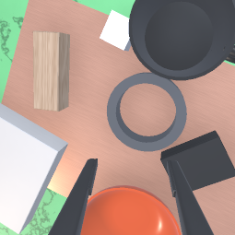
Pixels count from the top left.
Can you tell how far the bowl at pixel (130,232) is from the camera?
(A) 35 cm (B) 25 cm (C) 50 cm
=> (A) 35 cm
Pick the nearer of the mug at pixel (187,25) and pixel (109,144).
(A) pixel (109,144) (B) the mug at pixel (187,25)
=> (B) the mug at pixel (187,25)
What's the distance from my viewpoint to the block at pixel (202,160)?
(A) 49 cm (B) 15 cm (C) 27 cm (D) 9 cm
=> (C) 27 cm
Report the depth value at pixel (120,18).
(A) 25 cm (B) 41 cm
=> (A) 25 cm
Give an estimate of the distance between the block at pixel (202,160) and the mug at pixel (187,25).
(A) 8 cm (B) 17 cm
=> (B) 17 cm
